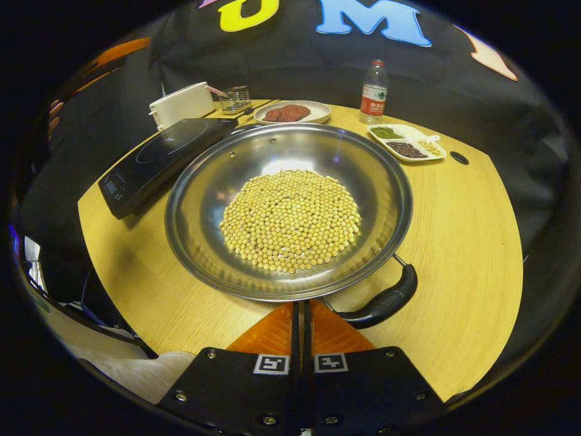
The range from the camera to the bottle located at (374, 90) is 33.4 cm.
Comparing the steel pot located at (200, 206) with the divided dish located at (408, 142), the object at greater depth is the divided dish.
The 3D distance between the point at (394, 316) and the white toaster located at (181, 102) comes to 74.9 cm.
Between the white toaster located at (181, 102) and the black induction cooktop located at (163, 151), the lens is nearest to the black induction cooktop.
